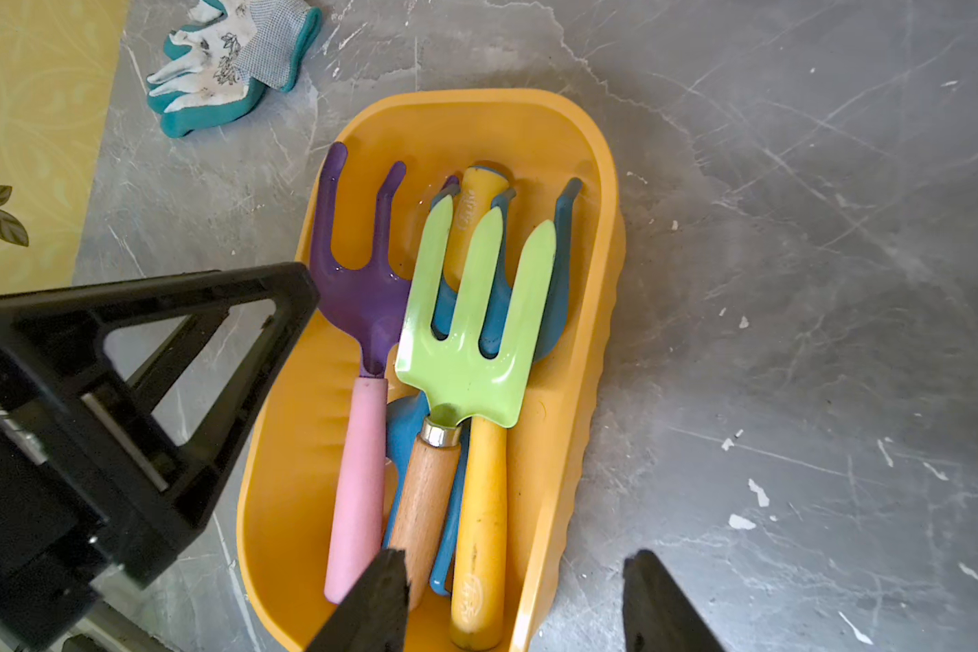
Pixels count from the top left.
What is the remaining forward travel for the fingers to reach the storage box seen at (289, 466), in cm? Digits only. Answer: 12.2
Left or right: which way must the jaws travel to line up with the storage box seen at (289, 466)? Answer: left
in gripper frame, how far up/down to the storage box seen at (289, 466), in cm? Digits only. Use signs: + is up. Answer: -9.1
